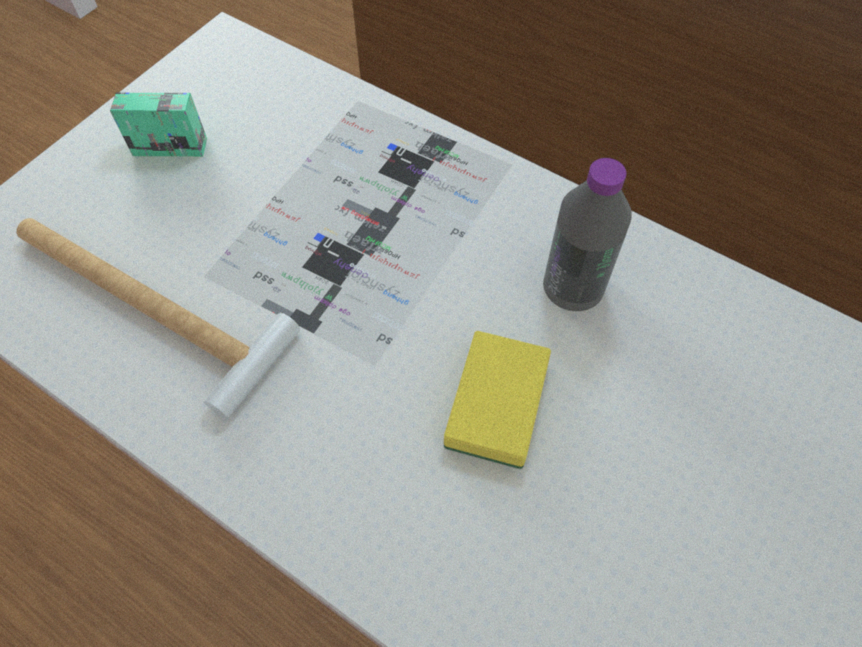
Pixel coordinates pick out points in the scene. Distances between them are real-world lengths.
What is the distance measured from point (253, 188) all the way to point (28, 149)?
4.446 feet

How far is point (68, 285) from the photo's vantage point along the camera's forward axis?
0.76m

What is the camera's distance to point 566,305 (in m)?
0.73

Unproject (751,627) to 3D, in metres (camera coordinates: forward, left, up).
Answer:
(0.586, -0.257, -0.244)

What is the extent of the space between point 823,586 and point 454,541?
30.6cm

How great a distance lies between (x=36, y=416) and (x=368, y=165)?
1043 mm

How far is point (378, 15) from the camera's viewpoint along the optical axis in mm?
1217

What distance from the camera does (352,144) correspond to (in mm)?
853

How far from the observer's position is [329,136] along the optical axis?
0.86m

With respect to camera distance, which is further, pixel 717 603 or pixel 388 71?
pixel 388 71

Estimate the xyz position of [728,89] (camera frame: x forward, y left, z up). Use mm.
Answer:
(942, -384, 301)

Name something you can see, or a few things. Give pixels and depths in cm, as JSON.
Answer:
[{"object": "hammer", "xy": [174, 318], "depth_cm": 70.6}]

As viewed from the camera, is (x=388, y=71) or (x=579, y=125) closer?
(x=579, y=125)

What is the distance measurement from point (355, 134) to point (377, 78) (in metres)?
0.53

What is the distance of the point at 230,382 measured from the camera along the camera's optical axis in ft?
2.19

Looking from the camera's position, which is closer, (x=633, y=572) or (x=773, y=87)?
(x=633, y=572)

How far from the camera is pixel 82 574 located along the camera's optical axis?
52.27 inches

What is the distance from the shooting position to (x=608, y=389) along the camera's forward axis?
2.274ft
